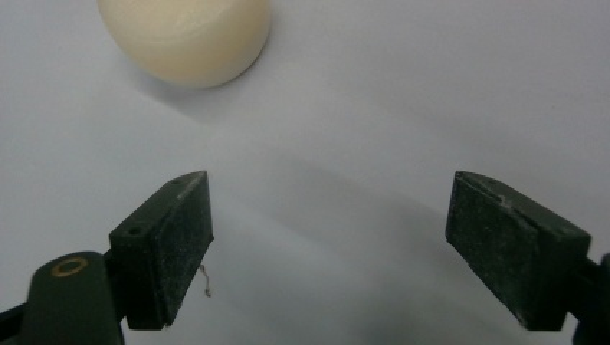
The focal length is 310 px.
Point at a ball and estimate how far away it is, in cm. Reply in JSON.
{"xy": [184, 38], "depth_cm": 10.9}
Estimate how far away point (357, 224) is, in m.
0.117
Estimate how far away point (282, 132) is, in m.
0.130
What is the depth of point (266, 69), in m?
0.137
